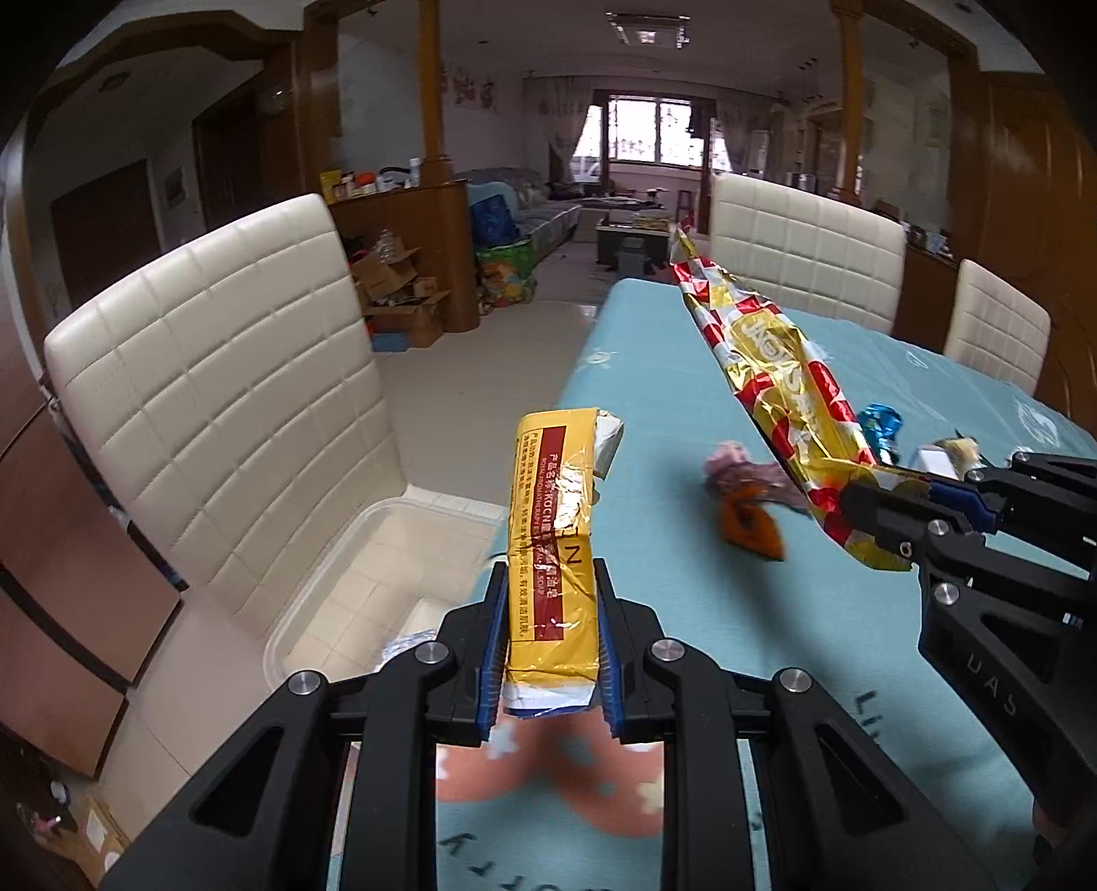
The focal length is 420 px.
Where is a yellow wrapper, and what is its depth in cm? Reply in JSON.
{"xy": [554, 607], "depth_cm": 9.4}
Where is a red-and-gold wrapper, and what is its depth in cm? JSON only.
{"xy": [779, 375], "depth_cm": 16.1}
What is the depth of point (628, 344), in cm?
42.6
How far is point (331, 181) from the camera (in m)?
1.795
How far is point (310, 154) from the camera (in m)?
1.612
